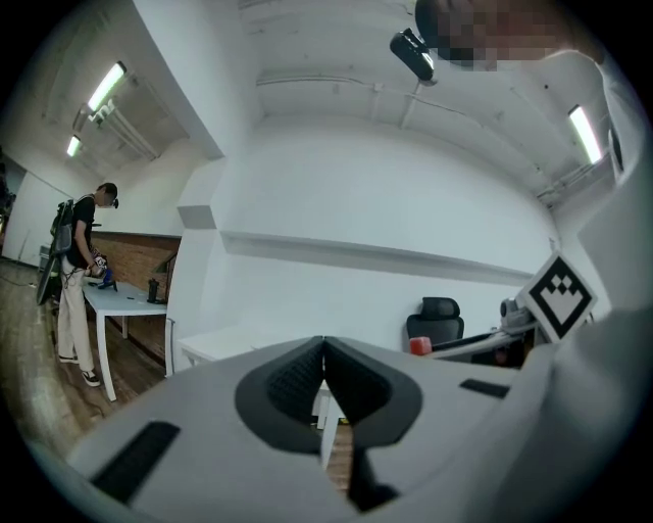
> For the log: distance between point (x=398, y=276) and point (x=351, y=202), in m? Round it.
The estimated distance from point (x=351, y=202) to point (x=398, y=276) is 0.71 meters.
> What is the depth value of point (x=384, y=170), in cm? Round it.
Seen from the camera, point (x=384, y=170) lies at a depth of 126 centimeters.
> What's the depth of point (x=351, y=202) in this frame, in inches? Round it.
Point (x=351, y=202) appears at a camera distance of 46 inches.
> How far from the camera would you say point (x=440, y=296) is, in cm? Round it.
Relative to the camera, point (x=440, y=296) sits at a depth of 116 centimeters.
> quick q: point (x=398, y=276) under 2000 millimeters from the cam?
yes
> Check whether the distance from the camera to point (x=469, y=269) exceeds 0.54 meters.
yes
